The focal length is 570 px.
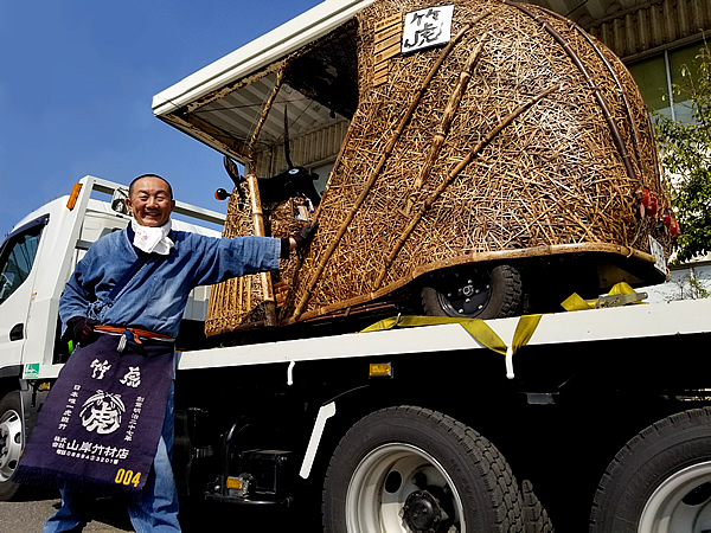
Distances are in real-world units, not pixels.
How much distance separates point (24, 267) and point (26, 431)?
165cm

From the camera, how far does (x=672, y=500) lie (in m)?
2.01

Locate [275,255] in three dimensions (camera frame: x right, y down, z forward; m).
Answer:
(-0.42, -0.06, 2.98)

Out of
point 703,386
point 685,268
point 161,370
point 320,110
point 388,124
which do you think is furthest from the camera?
point 320,110

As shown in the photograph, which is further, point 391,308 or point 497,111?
point 391,308

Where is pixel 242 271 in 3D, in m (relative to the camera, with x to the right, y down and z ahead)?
(-0.60, 0.03, 2.99)

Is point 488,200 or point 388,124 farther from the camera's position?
point 388,124

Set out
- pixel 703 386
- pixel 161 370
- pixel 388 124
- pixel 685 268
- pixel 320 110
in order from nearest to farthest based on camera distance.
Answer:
pixel 703 386
pixel 161 370
pixel 388 124
pixel 685 268
pixel 320 110

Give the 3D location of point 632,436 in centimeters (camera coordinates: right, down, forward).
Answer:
(113, 69, 231)

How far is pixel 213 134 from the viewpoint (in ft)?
17.9

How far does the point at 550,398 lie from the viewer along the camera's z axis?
93.1 inches

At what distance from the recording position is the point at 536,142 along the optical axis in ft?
9.02

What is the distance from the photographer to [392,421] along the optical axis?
8.70 feet

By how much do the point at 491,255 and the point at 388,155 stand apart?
0.96 m

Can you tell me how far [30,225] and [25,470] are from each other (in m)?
3.70

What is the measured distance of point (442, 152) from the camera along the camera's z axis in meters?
3.04

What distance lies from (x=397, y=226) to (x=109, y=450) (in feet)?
5.92

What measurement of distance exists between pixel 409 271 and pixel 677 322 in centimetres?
134

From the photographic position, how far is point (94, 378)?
2.68 metres

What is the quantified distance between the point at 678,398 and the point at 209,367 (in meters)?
2.54

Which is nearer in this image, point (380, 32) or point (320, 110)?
point (380, 32)

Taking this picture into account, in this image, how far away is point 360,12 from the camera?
374cm

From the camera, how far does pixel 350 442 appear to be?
2773 millimetres
